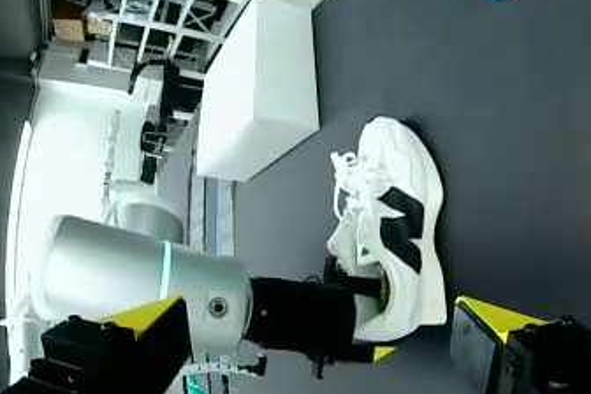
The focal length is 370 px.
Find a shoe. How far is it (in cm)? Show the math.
Location: (391, 183)
Endpoints: (334, 231), (433, 228)
Span in pixels = √((433 - 334)² + (231 - 228)²) = 99 px
Actual span ≈ 12.0 cm
Distance from the camera = focal length × actual span / span in pixels = 370 × 12.0 / 99 = 44.8 cm
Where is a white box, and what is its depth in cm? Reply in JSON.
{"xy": [257, 95], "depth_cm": 64.7}
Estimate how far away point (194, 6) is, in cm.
397.9
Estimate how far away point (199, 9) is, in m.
4.081
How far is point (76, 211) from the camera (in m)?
3.764
